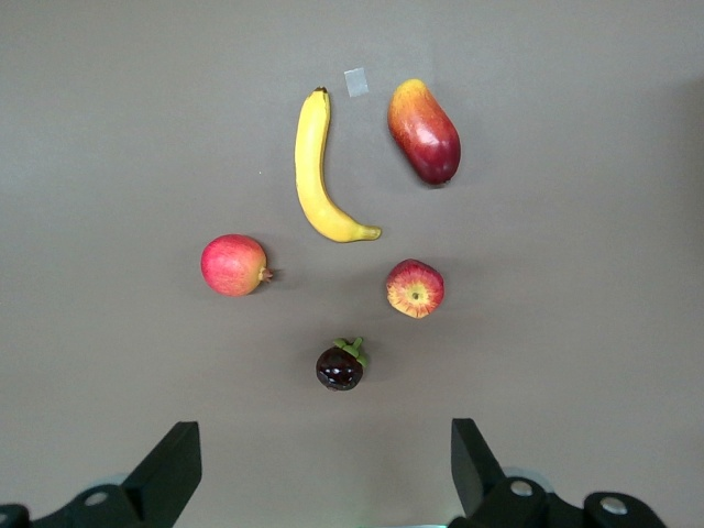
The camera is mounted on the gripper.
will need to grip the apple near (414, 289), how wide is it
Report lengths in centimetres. 7.0 centimetres
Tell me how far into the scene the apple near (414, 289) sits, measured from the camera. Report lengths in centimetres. 50.6 centimetres
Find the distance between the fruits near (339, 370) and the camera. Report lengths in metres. 0.541 metres
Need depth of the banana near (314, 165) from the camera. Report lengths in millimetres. 517 millimetres
